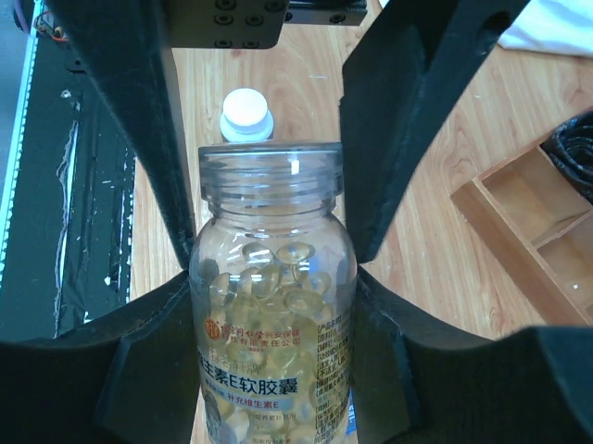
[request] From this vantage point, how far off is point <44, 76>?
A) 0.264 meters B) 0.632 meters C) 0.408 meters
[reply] C
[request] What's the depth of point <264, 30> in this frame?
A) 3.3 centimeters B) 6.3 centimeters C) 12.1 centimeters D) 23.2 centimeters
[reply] C
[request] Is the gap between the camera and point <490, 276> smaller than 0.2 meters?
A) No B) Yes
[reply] A
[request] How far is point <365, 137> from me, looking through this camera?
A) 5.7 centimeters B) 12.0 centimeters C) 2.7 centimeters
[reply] B
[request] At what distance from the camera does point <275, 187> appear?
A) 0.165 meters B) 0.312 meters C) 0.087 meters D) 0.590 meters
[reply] C
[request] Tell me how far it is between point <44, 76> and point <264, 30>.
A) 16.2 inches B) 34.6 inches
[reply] A
